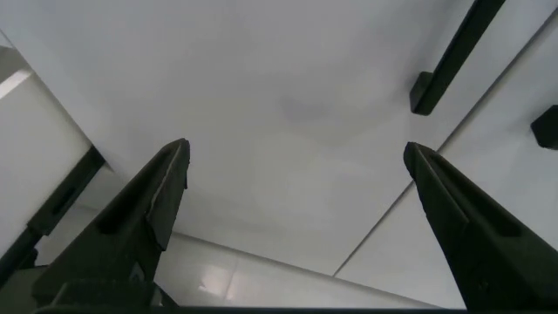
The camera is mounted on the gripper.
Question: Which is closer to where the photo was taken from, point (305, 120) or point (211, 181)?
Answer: point (305, 120)

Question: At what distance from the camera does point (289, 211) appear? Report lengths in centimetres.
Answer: 34.6 cm

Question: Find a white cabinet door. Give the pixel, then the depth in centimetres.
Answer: (288, 113), 22.9 cm

